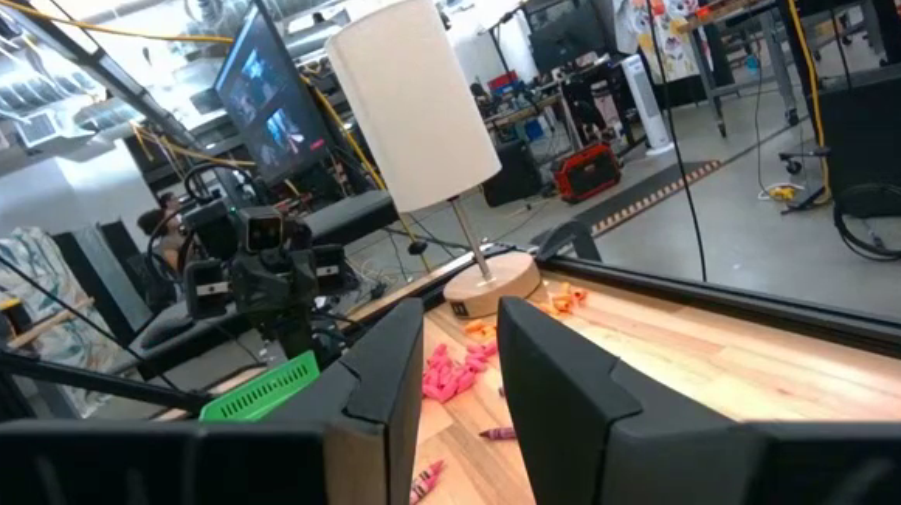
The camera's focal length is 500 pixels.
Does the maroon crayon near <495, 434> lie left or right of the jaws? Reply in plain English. That's right.
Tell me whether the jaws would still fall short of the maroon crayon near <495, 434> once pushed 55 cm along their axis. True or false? false
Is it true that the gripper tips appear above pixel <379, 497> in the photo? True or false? True.
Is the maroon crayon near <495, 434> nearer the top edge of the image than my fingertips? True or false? False.
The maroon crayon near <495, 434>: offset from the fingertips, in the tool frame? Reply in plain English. Go 5.4 cm to the right, 26.0 cm down and 24.4 cm forward.
